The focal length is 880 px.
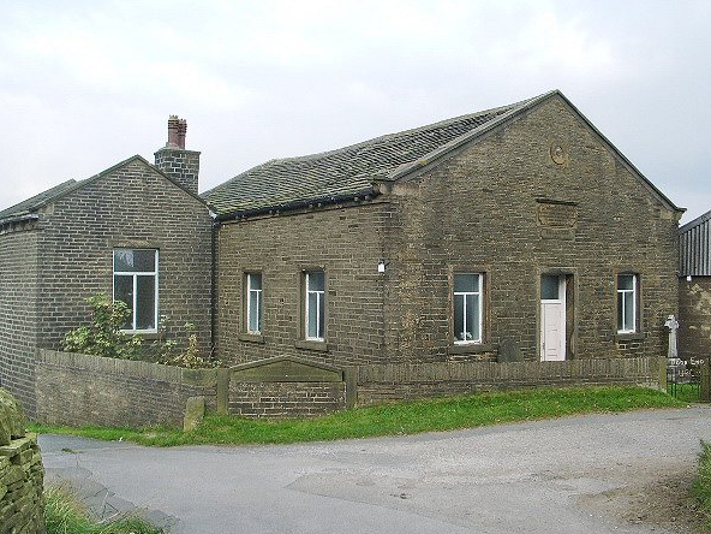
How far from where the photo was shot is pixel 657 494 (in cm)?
1054

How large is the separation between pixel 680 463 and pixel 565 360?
7999mm

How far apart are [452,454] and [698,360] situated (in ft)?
42.3

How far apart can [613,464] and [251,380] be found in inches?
267

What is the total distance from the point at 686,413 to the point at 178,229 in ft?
44.9

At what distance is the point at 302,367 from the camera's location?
1667cm

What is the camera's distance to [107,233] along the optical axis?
22.9 m

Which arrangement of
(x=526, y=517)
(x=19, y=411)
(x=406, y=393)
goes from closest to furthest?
(x=19, y=411) < (x=526, y=517) < (x=406, y=393)

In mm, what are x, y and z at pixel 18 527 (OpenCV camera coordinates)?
(-2827, 2182, 7407)

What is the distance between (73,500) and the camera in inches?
395

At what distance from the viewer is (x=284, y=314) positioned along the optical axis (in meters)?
21.8

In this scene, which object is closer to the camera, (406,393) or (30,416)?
(406,393)

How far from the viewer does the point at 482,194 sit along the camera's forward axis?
1972 centimetres

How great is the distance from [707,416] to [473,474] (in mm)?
7157

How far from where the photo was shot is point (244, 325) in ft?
77.5

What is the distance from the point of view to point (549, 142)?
21007 millimetres

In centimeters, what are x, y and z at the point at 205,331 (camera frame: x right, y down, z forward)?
(-417, 179, 2462)

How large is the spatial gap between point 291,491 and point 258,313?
12194 mm

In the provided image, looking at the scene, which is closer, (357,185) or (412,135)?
(357,185)

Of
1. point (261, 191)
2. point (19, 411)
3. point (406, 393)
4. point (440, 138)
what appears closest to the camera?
point (19, 411)

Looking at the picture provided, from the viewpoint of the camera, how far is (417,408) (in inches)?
672

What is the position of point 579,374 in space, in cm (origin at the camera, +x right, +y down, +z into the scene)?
(482, 231, 1903)

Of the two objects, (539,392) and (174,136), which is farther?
(174,136)
